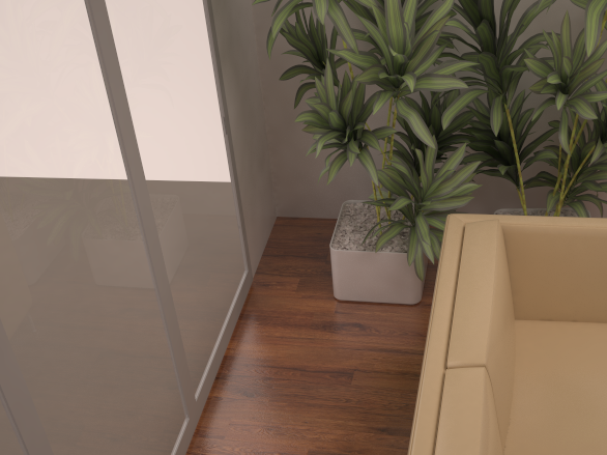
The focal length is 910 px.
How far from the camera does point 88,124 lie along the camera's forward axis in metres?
2.77

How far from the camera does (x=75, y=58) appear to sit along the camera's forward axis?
267 centimetres

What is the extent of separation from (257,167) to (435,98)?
1.06 metres

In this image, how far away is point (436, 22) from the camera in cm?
350

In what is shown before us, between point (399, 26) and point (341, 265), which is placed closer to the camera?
point (399, 26)

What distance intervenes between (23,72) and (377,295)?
2.43 meters

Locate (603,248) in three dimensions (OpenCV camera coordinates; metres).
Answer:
(1.10, 0.08, 3.50)

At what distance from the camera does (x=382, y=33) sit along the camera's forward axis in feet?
11.6

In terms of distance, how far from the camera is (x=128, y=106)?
10.00ft

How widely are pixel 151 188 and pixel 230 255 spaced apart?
3.45ft

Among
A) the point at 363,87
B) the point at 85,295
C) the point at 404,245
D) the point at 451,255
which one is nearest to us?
the point at 85,295

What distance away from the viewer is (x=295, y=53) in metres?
4.09

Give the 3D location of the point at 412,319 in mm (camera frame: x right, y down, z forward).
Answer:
(512, 435, 4346)

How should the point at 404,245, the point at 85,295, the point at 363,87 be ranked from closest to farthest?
the point at 85,295, the point at 363,87, the point at 404,245

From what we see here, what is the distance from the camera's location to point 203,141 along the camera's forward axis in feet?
12.6

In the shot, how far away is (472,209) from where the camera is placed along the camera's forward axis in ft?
16.1

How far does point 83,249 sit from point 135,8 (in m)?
0.86

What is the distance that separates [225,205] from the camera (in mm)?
4172

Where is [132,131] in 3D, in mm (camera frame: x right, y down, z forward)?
(-572, -320, 3079)

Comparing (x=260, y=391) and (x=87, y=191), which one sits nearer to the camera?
(x=87, y=191)

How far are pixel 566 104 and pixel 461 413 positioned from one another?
1.53m

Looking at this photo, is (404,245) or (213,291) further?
(404,245)

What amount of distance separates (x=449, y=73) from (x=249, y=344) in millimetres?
1522
